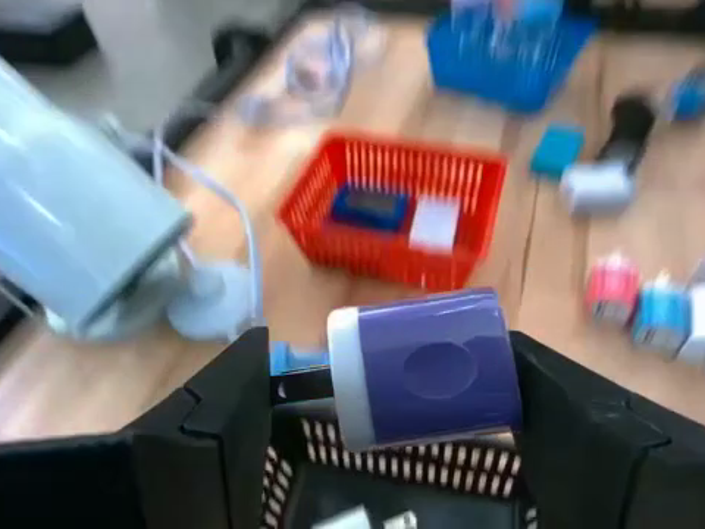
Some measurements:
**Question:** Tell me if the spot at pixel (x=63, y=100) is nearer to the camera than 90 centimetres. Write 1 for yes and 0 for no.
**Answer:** 0

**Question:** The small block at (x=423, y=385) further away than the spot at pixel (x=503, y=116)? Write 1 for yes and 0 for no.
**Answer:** 0

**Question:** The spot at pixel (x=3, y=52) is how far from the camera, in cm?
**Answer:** 256.7 centimetres.

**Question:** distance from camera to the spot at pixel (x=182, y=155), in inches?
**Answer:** 19.5 inches.

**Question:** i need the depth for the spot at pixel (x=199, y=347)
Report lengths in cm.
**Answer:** 34.2 centimetres.

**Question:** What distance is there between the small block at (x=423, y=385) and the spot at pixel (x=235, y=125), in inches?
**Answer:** 19.3 inches.

